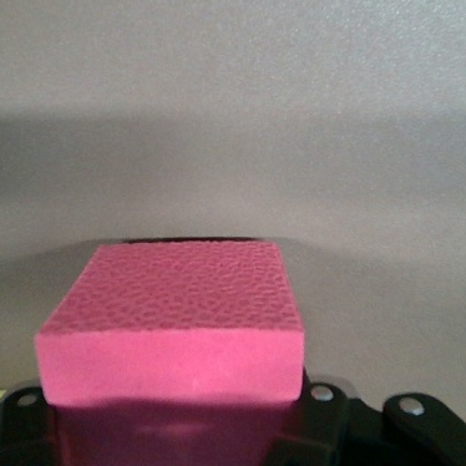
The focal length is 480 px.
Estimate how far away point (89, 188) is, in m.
0.170
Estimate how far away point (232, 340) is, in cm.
10.4
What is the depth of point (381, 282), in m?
0.176
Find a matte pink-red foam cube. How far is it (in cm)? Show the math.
Location: (173, 333)
Endpoints: (42, 325), (300, 322)
Apparent size = √((300 − 42)² + (325 − 322)²) = 258 px
True size ≈ 5.8 cm
Distance from the camera = focal length × true size ÷ apparent size = 480 × 5.8 ÷ 258 = 10.8 cm
